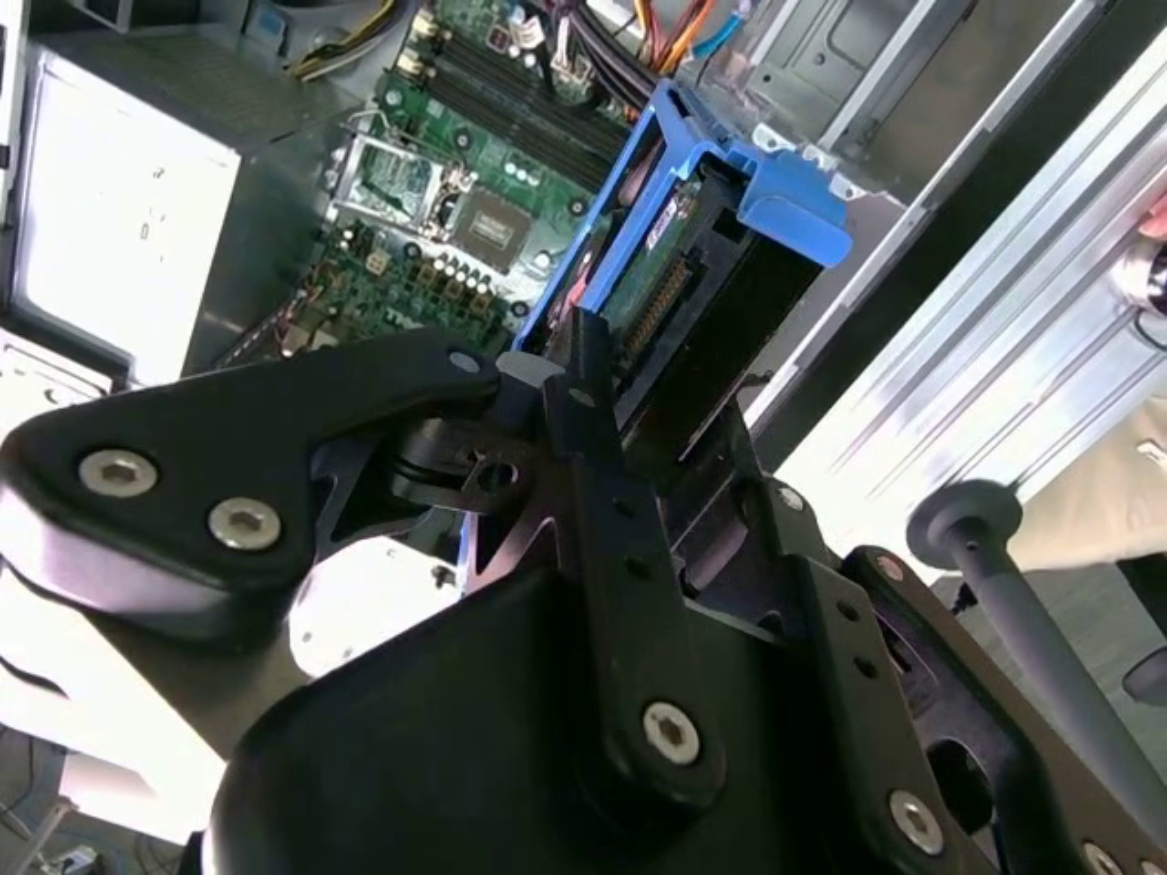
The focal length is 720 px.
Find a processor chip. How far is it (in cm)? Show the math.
Pixel: (493, 228)
Edge pixels: (460, 215), (522, 245)
Span in pixels = √((522 − 460)² + (245 − 215)²) = 69 px
Real span ≈ 4.1 cm
Distance = focal length × real span / span in pixels = 720 × 4.1 / 69 = 42.8 cm
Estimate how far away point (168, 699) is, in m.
0.063
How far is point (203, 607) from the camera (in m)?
0.065
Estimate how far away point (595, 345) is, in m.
0.136
